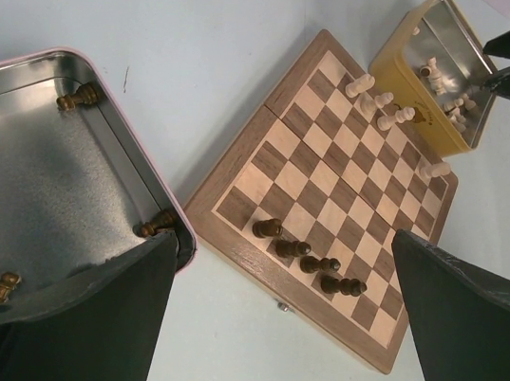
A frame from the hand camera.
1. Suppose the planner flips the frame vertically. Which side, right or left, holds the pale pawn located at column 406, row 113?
Right
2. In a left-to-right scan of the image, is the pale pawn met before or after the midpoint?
After
